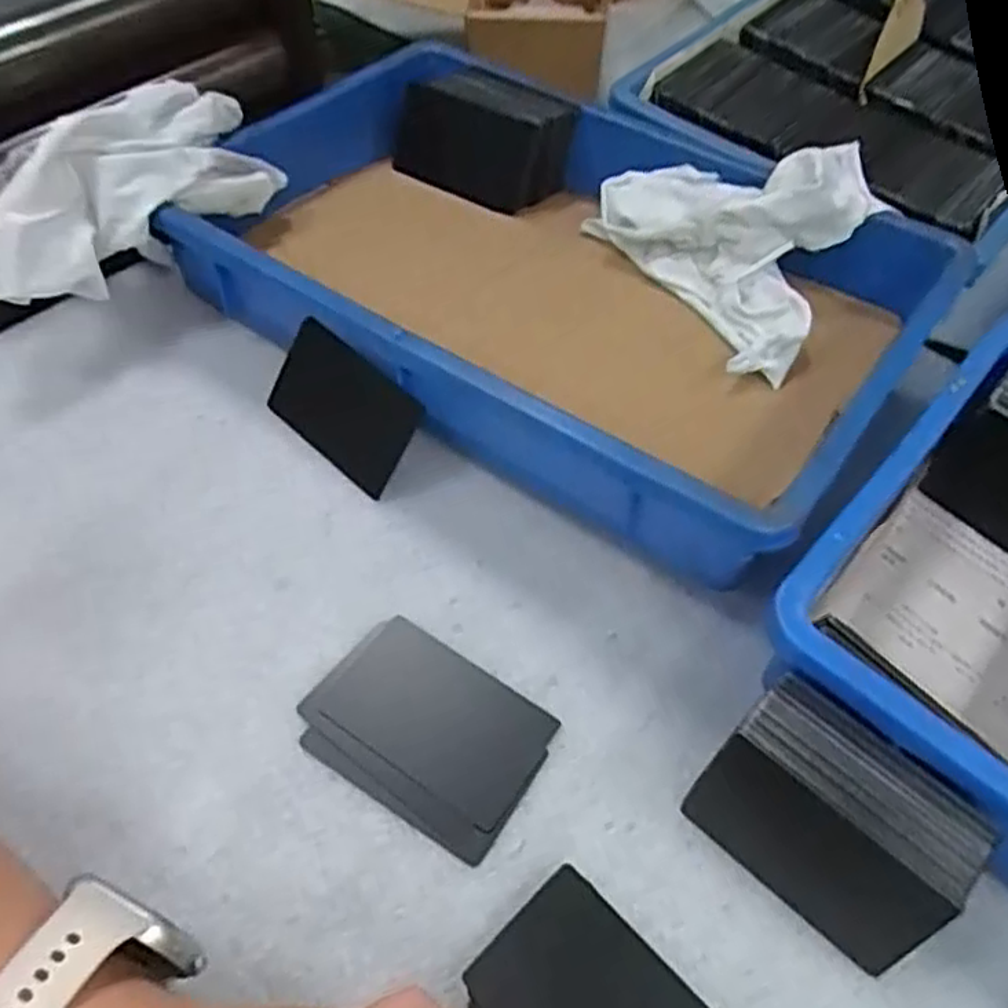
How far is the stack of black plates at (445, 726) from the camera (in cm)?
34.4
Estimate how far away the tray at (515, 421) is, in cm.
46.9
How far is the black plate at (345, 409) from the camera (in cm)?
42.7
